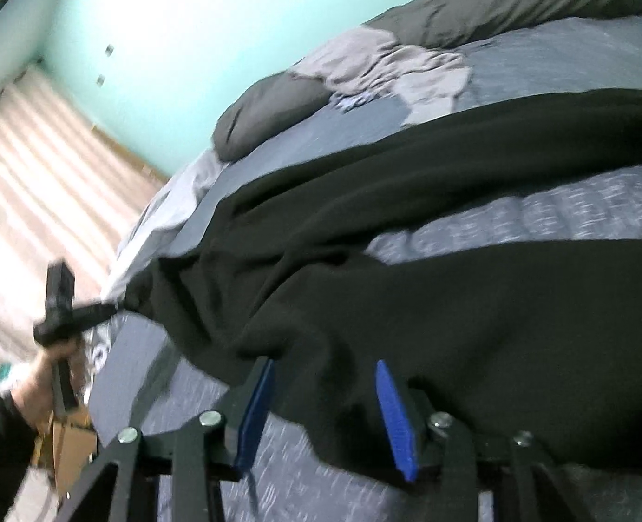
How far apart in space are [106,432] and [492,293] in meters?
0.714

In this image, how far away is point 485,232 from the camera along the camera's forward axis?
0.192m

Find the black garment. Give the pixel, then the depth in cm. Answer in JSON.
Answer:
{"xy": [488, 345], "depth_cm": 11.2}

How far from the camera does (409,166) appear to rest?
0.833 feet

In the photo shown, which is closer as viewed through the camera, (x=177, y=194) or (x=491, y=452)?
(x=491, y=452)

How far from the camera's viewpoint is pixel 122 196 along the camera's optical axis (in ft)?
5.160

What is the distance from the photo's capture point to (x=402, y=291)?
165mm

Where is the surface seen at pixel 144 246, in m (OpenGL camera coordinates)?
(-0.697, 0.074, -0.974)

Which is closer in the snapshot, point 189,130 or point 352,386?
point 352,386

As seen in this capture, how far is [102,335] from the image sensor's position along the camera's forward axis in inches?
32.23

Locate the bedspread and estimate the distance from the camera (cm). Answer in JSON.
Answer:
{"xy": [559, 205], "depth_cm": 15.9}

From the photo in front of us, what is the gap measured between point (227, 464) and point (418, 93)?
0.567m

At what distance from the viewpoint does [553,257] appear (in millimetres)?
116

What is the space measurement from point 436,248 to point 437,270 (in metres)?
0.065

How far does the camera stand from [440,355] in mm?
122

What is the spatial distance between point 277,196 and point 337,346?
0.802 ft

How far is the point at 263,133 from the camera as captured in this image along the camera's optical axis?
993mm

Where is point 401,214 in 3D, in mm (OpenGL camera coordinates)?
(70, 41, -240)

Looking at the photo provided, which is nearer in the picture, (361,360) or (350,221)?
(361,360)
